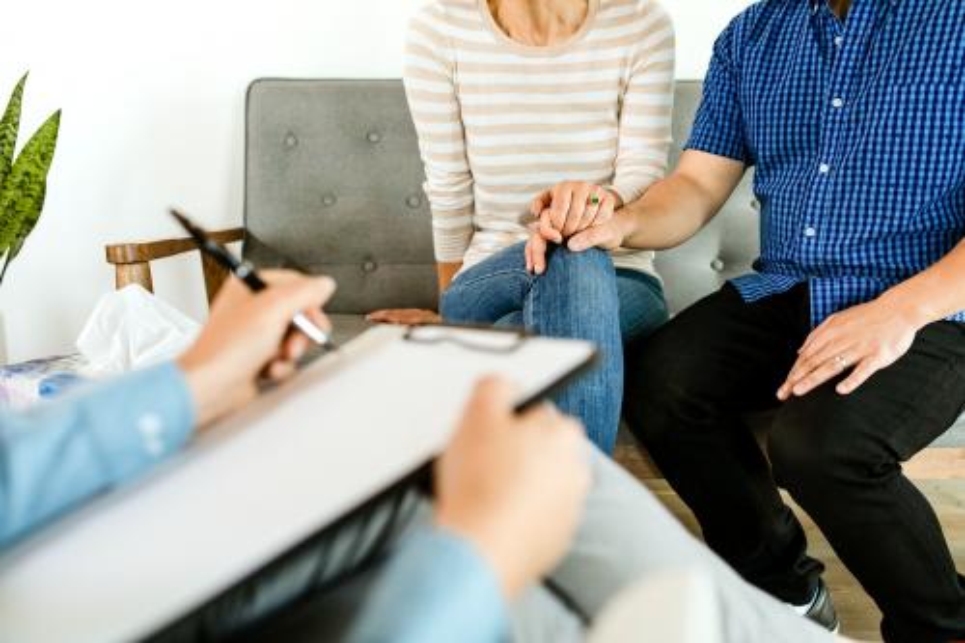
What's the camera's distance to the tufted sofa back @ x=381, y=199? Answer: It's about 195.2 centimeters away.
